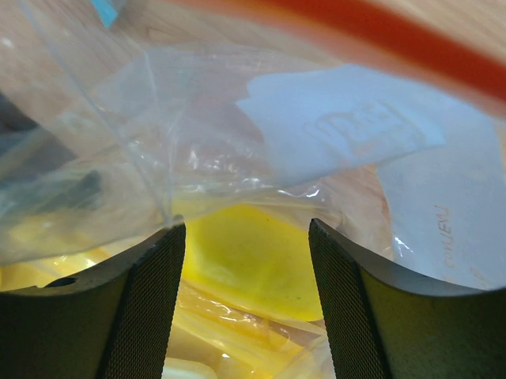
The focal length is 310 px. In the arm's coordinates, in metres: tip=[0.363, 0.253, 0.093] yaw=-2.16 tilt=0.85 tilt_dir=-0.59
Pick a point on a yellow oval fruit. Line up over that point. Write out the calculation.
Yellow oval fruit: pixel (253, 264)
Spot straight below the gripper: (248, 220)
Gap right in the picture: about 0.003 m
Gap up in the picture: about -0.027 m
Picture right, in the arm's axes = (cos(yaw), sin(yaw)) = (cos(-2.16), sin(-2.16)) = (-0.556, -0.831)
Picture up, in the arm's axes = (-sin(yaw), cos(yaw)) = (0.831, -0.556)
Move = gap right * picture right + gap up * picture up = 0.003 * (-0.556, -0.831) + (-0.027) * (0.831, -0.556) = (-0.024, 0.013) m
Goal = tip + move = (0.363, 0.253) + (-0.024, 0.013) = (0.339, 0.266) m
Length of the move = sqrt((-0.024)^2 + 0.013^2) = 0.027 m
Already lined up (within 0.02 m)? 0.027 >= 0.02, so no
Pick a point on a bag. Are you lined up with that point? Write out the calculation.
Bag: pixel (158, 142)
Spot straight below the gripper: (248, 220)
Gap right in the picture: about -0.064 m
Gap up in the picture: about 0.053 m
Picture right, in the arm's axes = (cos(yaw), sin(yaw)) = (cos(-2.16), sin(-2.16)) = (-0.556, -0.831)
Picture up, in the arm's axes = (-sin(yaw), cos(yaw)) = (0.831, -0.556)
Move = gap right * picture right + gap up * picture up = -0.064 * (-0.556, -0.831) + 0.053 * (0.831, -0.556) = (0.080, 0.024) m
Goal = tip + move = (0.363, 0.253) + (0.080, 0.024) = (0.443, 0.277) m
Length of the move = sqrt(0.080^2 + 0.024^2) = 0.084 m
Lined up (within 0.02 m)? 0.084 >= 0.02, so no
